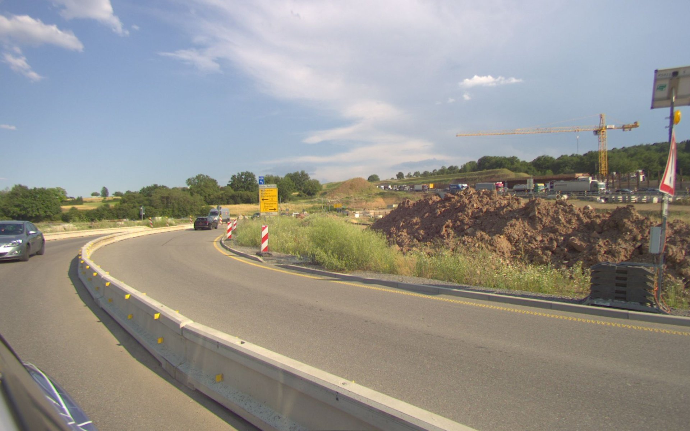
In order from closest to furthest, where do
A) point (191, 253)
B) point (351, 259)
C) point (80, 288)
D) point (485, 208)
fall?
point (80, 288) < point (351, 259) < point (485, 208) < point (191, 253)

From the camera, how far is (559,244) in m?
11.1

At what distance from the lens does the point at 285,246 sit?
1632cm

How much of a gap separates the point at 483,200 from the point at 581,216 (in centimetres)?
457

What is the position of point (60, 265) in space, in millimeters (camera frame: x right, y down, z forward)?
(-9292, 1663, 11918)

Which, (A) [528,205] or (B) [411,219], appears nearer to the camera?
(A) [528,205]

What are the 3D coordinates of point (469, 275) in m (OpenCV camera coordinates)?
(3.31, 1.52, 9.11)

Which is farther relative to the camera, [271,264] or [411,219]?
[411,219]

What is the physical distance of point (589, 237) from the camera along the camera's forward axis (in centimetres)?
1079

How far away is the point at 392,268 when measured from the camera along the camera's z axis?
968cm

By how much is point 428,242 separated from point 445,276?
6.21m

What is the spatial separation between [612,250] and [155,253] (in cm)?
1728

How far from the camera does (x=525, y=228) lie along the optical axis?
12.6 m

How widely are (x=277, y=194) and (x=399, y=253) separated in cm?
2938

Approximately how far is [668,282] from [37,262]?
1764 centimetres

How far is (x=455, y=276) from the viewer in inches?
351

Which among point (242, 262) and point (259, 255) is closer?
point (242, 262)

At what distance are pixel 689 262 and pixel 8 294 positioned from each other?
1502 centimetres

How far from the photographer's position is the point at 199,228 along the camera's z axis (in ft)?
126

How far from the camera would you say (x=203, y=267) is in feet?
38.3

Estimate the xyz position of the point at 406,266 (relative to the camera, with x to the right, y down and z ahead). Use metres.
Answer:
(1.75, 1.34, 9.44)

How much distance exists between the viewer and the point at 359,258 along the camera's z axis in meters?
9.95

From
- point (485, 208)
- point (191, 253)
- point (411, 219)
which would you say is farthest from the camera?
point (411, 219)
